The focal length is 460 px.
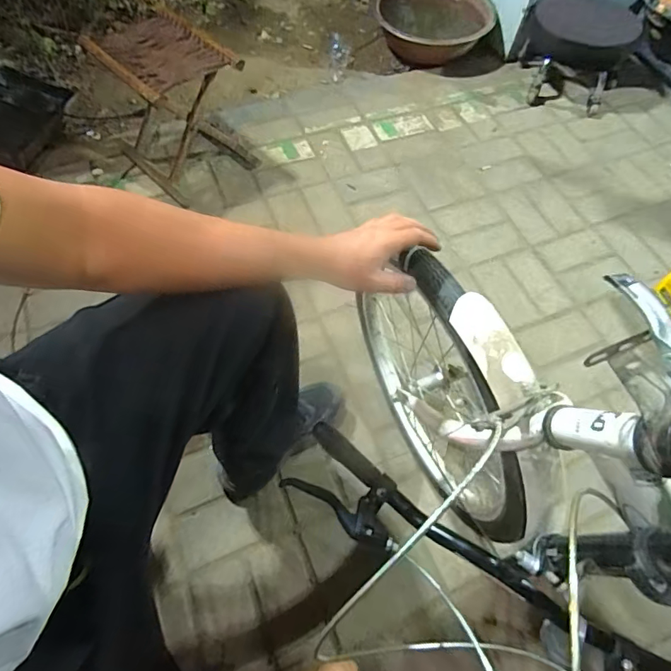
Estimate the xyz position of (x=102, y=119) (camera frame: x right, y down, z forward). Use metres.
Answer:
(-0.667, -0.619, 1.317)

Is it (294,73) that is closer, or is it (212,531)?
(212,531)

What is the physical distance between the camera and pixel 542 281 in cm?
111.3

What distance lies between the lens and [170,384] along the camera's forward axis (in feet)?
1.594

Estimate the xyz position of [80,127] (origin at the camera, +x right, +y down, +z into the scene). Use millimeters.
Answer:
(-729, -596, 1318)

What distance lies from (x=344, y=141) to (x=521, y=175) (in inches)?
20.02

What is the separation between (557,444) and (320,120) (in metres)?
1.204

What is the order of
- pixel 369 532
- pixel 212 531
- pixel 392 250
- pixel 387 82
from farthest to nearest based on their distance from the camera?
pixel 387 82 → pixel 212 531 → pixel 369 532 → pixel 392 250

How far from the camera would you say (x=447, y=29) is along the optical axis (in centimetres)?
169.0

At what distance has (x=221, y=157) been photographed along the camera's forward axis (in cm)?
127.6

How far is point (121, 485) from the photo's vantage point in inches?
18.10

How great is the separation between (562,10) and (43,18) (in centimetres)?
160.9

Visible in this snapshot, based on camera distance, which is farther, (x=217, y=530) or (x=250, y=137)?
(x=250, y=137)

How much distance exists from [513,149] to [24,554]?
1415mm

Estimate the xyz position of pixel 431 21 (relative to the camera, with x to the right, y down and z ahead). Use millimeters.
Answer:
(363, -1192, 1721)

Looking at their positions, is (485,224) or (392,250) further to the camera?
(485,224)

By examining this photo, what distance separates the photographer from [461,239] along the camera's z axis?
45.74 inches

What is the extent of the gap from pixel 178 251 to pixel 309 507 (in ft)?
1.950

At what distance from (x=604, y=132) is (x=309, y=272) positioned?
1.332 meters

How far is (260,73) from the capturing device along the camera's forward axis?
1.500 meters

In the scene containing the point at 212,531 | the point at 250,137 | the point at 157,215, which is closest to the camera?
the point at 157,215

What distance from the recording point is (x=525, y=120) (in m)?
1.371

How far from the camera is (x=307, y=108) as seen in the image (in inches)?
54.50
